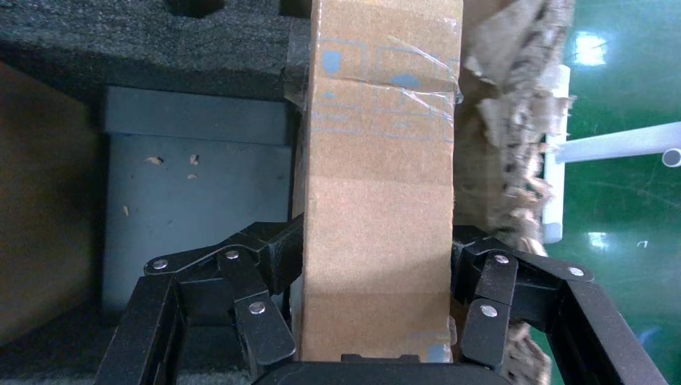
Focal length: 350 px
sensor-to-spot at pixel (124, 265) distance:
13 in
can see the cardboard box:
Y
